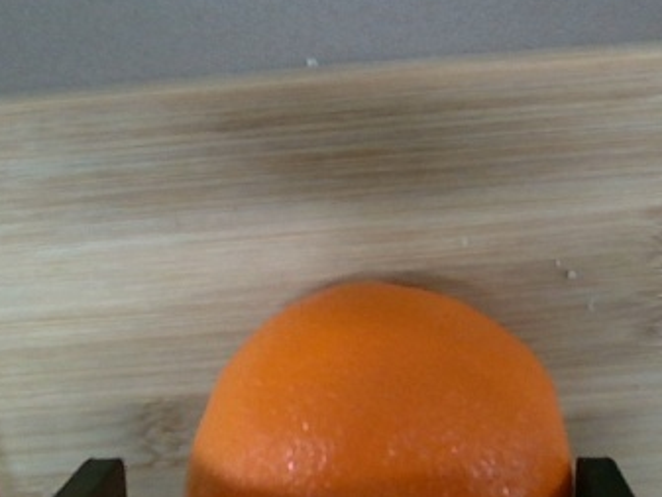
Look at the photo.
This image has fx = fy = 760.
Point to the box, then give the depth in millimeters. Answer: I don't see any box in this image.
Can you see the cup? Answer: No.
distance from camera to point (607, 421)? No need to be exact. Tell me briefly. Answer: I'd estimate 181 millimeters.
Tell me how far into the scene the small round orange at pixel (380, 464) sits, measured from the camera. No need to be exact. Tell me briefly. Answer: Estimated at 129 millimeters.
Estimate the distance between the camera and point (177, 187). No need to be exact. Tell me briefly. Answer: Somewhere near 171 millimeters.
